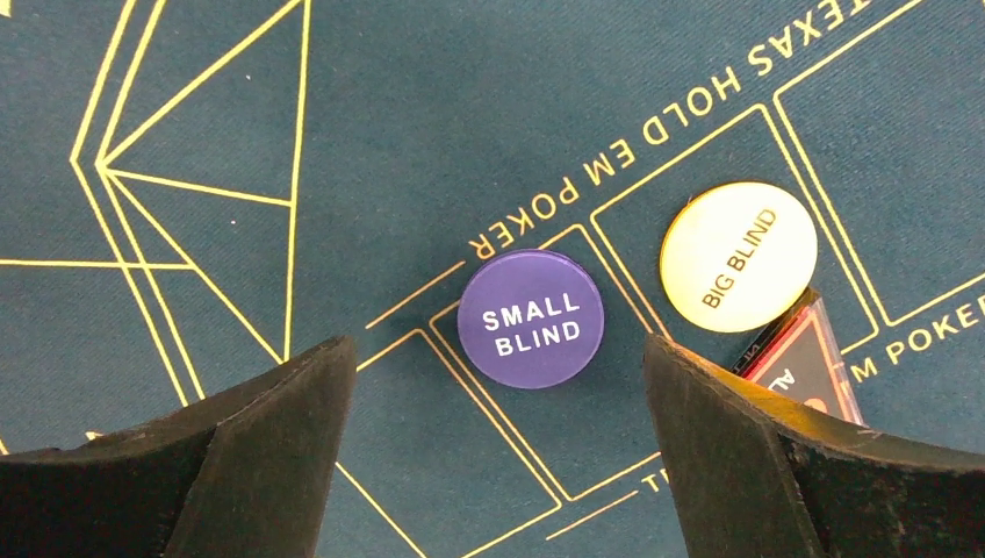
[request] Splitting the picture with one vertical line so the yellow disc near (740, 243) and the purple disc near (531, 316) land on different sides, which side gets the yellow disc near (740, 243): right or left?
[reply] right
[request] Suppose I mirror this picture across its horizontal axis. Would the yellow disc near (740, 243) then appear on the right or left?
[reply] right
